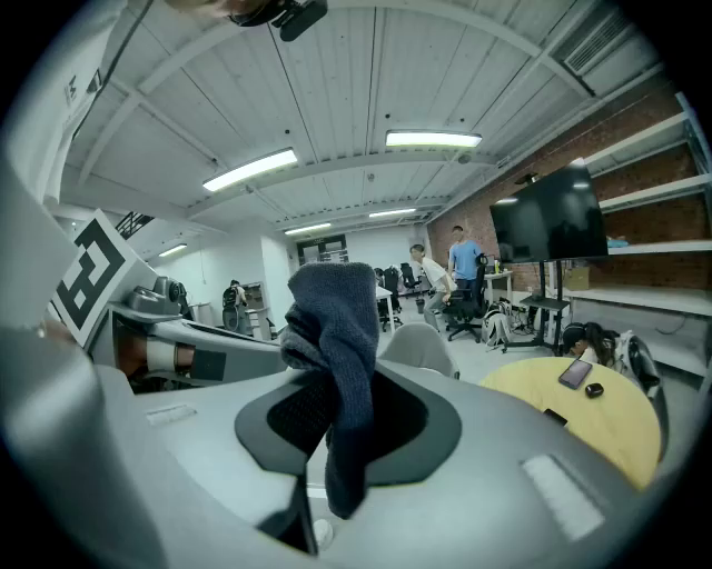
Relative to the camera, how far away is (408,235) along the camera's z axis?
4648 mm

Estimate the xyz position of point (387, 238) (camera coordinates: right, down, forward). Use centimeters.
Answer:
(99.2, -115.0, 463.5)

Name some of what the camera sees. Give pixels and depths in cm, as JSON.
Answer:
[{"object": "chair", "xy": [416, 343], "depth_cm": 89.5}, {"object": "cloth", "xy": [334, 367], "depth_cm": 8.1}]

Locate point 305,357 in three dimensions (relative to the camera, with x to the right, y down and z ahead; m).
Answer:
(-0.026, 0.043, 0.086)

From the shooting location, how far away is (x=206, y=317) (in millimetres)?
3125

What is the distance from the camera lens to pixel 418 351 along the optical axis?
0.884 meters

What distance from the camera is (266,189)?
2475 mm

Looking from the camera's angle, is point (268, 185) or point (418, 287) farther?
point (418, 287)

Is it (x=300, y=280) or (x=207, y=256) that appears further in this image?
(x=207, y=256)

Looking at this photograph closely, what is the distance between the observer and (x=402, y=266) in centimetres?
470.7

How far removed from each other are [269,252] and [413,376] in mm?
4162

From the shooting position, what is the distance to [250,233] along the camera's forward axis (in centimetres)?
338.2

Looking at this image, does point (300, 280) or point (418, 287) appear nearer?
point (300, 280)

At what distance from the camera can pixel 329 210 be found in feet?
13.068

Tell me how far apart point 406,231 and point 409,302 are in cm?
205.2

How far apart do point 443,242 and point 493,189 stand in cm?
229.1

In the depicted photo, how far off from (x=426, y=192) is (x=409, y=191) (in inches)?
19.37

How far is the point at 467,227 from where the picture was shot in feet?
11.142
